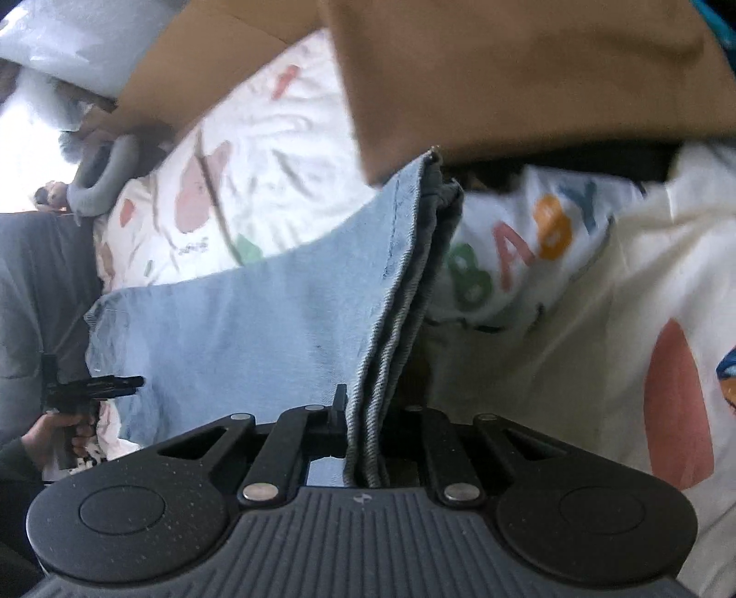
**Question:** Range to the jeans seen at column 258, row 322 in mm?
**Answer:** Its depth is about 326 mm.

**Question:** Could you estimate how far the surface at column 162, row 117 is from the camera in mm?
**Answer:** Roughly 681 mm from the viewpoint.

**Question:** If you measured from the camera, would the surface at column 623, row 258 or the surface at column 288, row 80 be closer?
**Answer:** The surface at column 623, row 258 is nearer.

